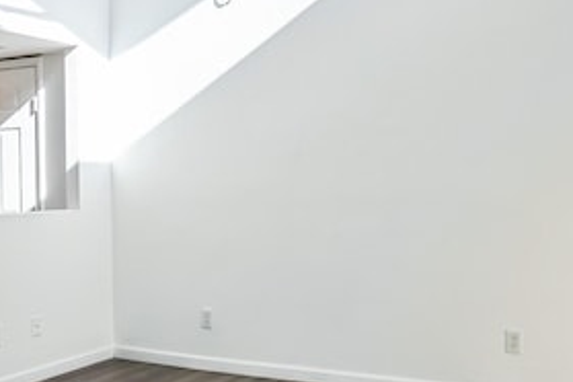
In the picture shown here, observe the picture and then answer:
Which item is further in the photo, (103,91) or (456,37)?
(103,91)

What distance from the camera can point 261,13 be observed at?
413 cm

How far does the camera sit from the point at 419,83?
3691 mm

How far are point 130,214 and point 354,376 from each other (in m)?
1.78

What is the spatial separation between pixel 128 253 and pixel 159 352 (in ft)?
2.15

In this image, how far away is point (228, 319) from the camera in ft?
14.1

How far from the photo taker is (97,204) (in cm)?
461

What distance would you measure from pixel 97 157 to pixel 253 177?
1114 mm

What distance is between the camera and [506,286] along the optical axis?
3.52m

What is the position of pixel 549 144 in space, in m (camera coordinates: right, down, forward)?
(1.28, -0.23, 3.40)

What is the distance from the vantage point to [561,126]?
11.1 ft

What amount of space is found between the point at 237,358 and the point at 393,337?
100 cm

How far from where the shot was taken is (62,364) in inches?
173

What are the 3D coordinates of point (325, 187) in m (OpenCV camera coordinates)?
(0.22, -0.02, 3.98)

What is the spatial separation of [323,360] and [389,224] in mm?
867

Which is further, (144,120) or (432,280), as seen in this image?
(144,120)

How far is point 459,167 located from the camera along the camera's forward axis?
362 centimetres

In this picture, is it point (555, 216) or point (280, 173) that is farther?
point (280, 173)

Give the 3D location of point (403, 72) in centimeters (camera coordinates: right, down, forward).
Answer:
(63, -63, 373)

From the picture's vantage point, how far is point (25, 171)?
4644 mm

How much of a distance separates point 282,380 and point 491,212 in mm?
1540
